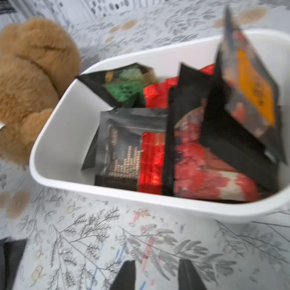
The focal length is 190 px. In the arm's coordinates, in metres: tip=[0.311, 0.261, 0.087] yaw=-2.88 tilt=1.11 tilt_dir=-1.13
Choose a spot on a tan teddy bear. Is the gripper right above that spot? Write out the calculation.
Tan teddy bear: at (15, 79)
Going straight down, the gripper lands at: (187, 283)
Offset right in the picture ~ -0.179 m
Offset up in the picture ~ 0.200 m
Picture right, in the arm's axes = (cos(yaw), sin(yaw)) = (cos(-2.88), sin(-2.88)) = (-0.966, -0.259)
Picture up, in the arm's axes = (-sin(yaw), cos(yaw)) = (0.259, -0.966)
Move = offset right * picture right + offset up * picture up = -0.179 * (-0.966, -0.259) + 0.200 * (0.259, -0.966) = (0.225, -0.147) m
Target = tip + move = (0.311, 0.261) + (0.225, -0.147) = (0.536, 0.114) m
Distance to move = sqrt(0.225**2 + (-0.147)**2) = 0.269 m
Lined up (within 0.02 m)? 0.269 >= 0.02, so no
